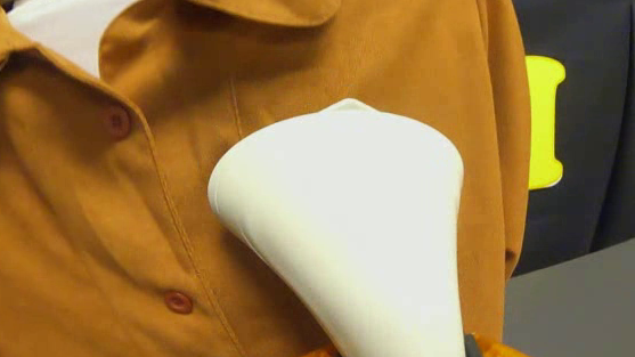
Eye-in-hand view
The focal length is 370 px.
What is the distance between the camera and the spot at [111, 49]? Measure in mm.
Estimated at 132 millimetres.
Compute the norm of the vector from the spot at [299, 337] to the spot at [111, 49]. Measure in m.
Close to 0.182 metres.
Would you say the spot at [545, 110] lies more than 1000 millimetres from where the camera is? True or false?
False
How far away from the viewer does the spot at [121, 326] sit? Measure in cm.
17.1 centimetres, roughly.
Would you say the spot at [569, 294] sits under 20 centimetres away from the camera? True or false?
False
